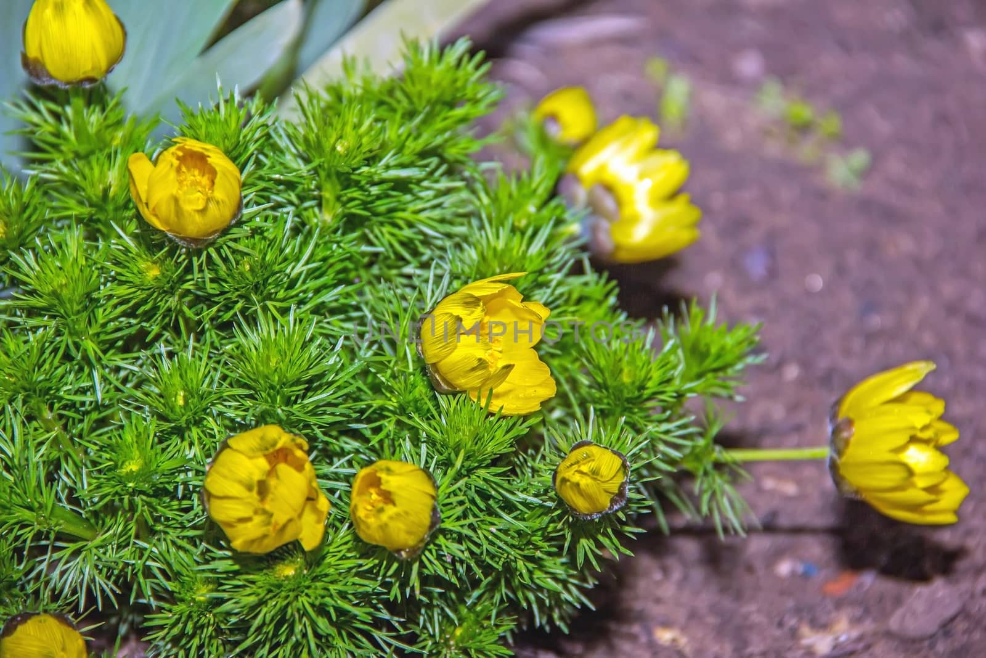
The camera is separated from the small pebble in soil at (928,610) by 37 cm.
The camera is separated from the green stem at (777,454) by 34 cm.
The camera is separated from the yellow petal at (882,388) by 33 cm.
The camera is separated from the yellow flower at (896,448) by 32 cm.
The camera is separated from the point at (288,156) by 33 cm.
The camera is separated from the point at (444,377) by 30 cm.
